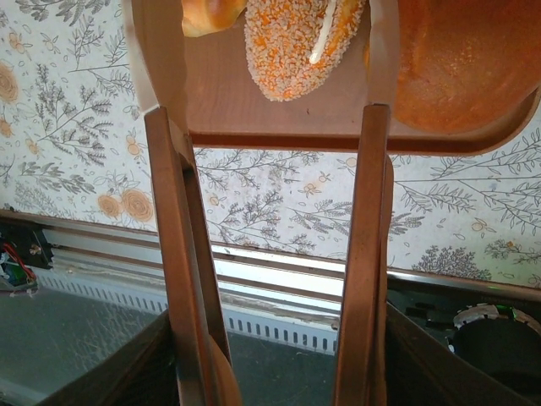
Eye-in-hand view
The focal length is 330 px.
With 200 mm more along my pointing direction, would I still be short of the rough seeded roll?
no
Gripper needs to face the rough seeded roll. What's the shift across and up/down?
11 mm right, 71 mm up
